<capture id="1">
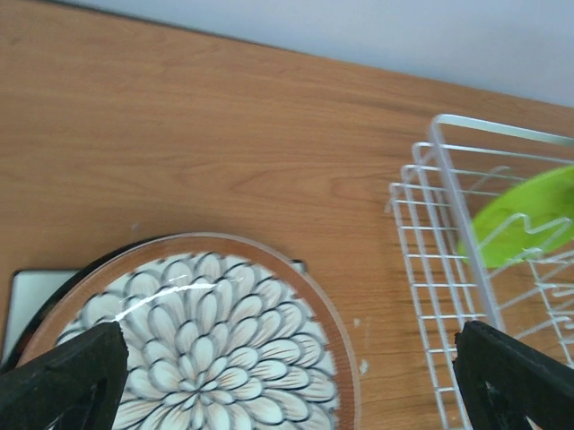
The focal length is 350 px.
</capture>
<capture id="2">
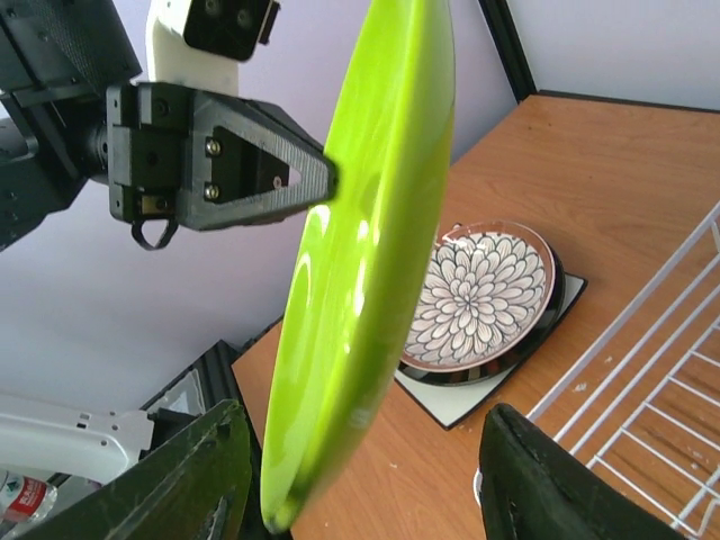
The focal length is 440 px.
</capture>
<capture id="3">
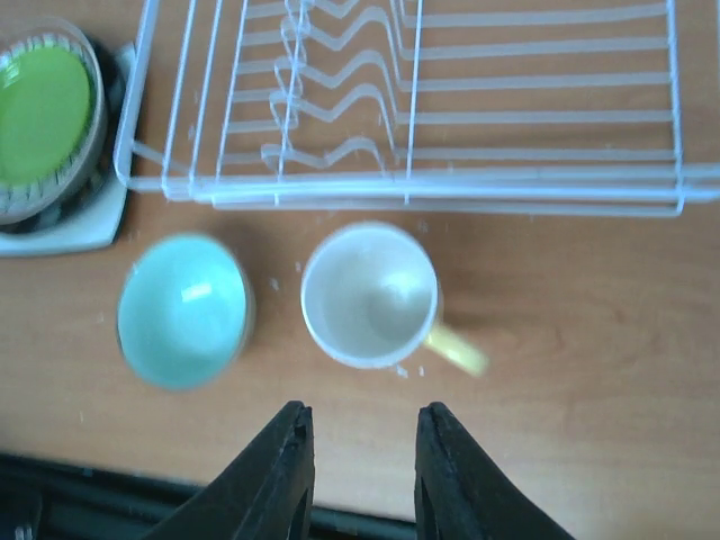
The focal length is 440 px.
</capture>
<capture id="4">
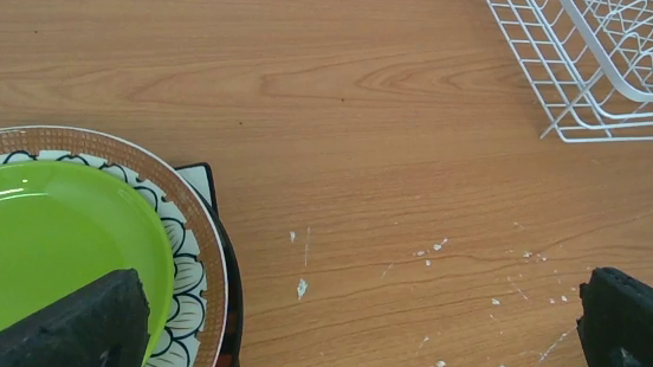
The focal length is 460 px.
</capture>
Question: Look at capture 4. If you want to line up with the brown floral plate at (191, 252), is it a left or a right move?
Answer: Left, as far as I can tell.

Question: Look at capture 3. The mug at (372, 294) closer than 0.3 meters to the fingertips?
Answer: yes

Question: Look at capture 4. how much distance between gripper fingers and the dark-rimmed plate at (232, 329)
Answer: Approximately 0.194 meters.

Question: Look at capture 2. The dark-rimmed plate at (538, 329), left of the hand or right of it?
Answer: right

